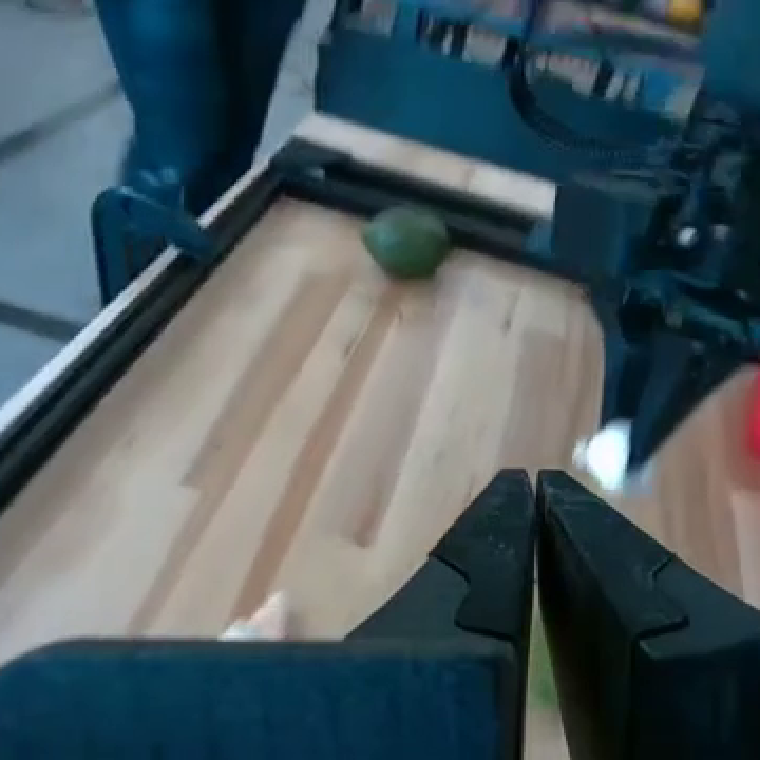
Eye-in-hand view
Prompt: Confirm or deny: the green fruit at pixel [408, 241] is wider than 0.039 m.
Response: yes

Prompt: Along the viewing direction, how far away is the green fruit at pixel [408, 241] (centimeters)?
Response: 54.9 cm

